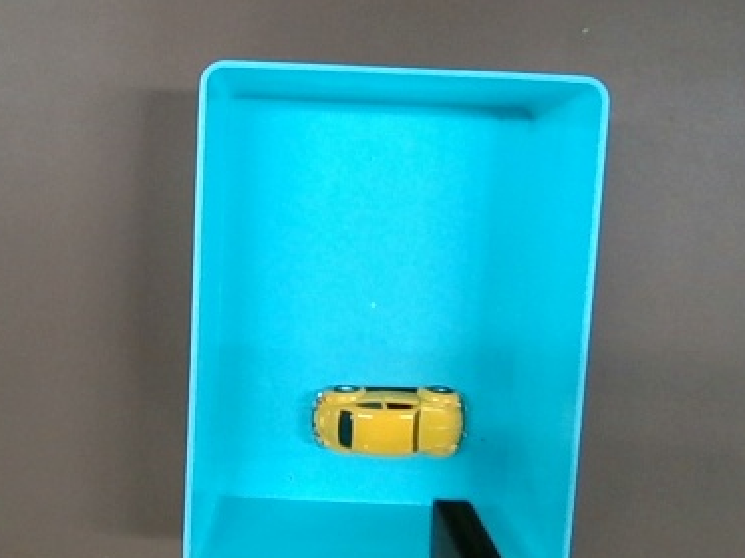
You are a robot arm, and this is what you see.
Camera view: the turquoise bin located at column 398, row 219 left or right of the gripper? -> right
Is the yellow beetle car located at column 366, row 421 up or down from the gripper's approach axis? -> down
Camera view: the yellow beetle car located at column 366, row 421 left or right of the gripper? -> right
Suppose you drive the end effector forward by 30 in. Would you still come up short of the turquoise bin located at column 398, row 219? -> no
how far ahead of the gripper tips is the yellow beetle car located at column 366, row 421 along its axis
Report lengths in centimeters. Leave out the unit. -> 36.2
